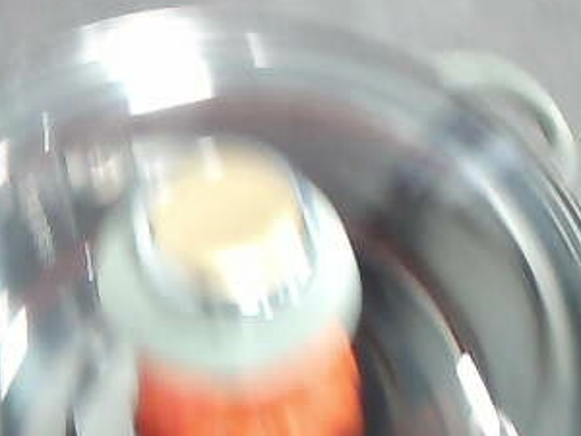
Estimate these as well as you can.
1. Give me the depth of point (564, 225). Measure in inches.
It's 11.9 in away.
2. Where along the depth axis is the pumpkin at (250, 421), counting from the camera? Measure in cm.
The depth is 26.4 cm.
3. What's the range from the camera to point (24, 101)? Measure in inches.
Close to 12.3 in.
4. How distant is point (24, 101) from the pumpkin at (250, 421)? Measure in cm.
It comes to 13.7 cm.
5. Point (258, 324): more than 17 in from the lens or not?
nope
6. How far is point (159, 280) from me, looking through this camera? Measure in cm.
Roughly 23.3 cm.
